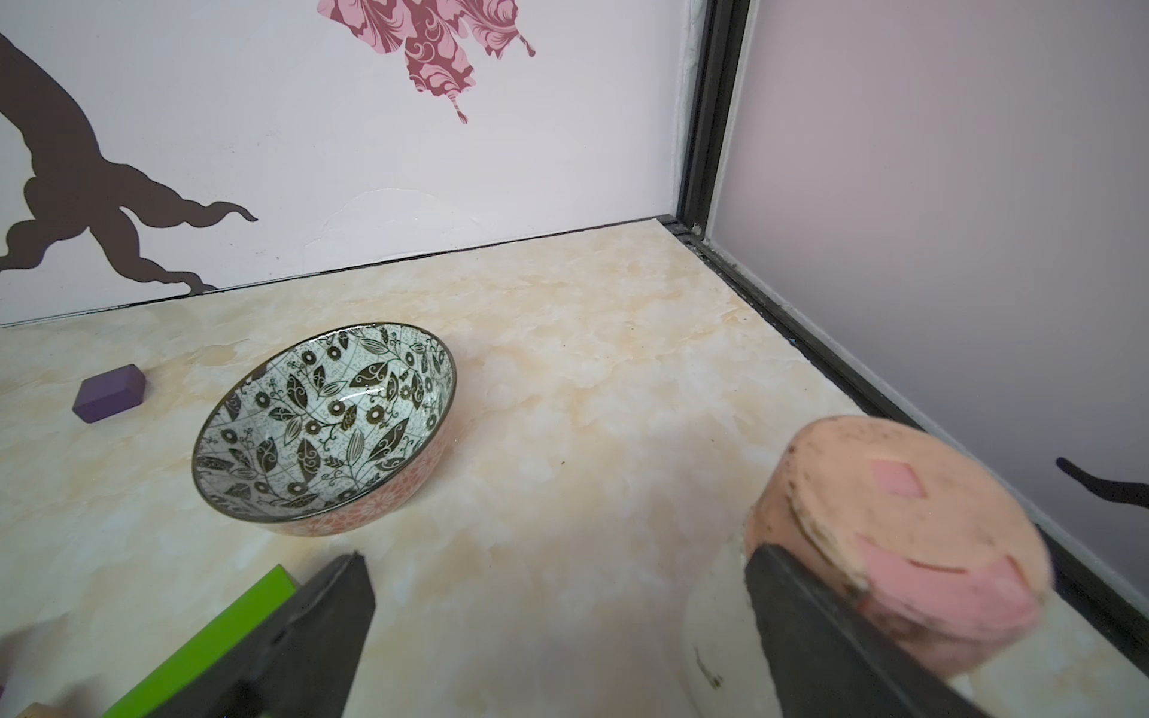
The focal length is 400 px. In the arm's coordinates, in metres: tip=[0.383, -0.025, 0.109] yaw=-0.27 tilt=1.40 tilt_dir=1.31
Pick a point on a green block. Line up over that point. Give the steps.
Green block: at (265, 596)
Spot straight below the gripper: (576, 714)
Error right in the image ≈ -0.123 m
Error up in the image ≈ 0.026 m
Image right, in the arm's axes = (cos(yaw), sin(yaw)) = (cos(-0.27), sin(-0.27)) = (0.964, -0.267)
Image up, in the arm's axes = (-sin(yaw), cos(yaw)) = (0.267, 0.964)
Move = error right × image right + error up × image up = -0.123 × (0.964, -0.267) + 0.026 × (0.267, 0.964) = (-0.112, 0.058) m
New position = tip + move = (0.383, -0.025) + (-0.112, 0.058) = (0.271, 0.033) m
Distance to move = √((-0.112)² + 0.058²) = 0.126 m
Already lined up (within 0.02 m)? 0.126 ≥ 0.02, so no
